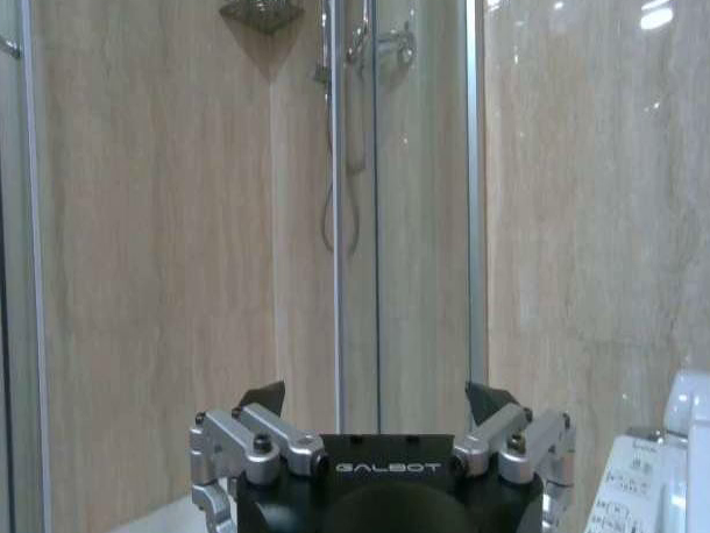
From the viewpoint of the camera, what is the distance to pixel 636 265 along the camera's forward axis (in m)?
0.733

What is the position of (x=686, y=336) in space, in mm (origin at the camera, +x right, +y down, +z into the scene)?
(608, 97, 685)

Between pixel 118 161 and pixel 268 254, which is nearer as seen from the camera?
pixel 118 161

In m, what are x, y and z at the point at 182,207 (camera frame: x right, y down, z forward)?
(-0.580, -0.148, 1.267)

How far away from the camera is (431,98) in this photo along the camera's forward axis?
40.42 inches

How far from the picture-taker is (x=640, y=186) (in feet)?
2.381

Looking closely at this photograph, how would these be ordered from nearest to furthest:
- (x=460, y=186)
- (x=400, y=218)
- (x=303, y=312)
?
1. (x=460, y=186)
2. (x=400, y=218)
3. (x=303, y=312)

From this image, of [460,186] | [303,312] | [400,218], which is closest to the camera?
[460,186]

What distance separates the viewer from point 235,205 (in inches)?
55.54

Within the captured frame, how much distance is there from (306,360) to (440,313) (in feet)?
1.834

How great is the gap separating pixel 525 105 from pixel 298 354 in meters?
0.956

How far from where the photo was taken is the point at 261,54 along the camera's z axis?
1.483 m

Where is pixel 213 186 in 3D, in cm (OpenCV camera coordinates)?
(-50.4, -21.4, 134.7)

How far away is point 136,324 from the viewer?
1156 mm

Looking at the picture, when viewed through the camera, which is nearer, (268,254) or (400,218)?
(400,218)

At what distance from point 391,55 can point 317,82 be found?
0.834 ft

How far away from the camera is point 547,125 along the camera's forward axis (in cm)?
83.3

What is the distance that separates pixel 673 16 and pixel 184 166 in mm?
1303

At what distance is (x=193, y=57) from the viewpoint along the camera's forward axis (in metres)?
1.295

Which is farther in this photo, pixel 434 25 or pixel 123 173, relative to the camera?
pixel 123 173

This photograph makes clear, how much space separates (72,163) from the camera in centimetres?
103.8

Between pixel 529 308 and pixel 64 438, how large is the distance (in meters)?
1.224

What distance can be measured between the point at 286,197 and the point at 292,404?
0.588m
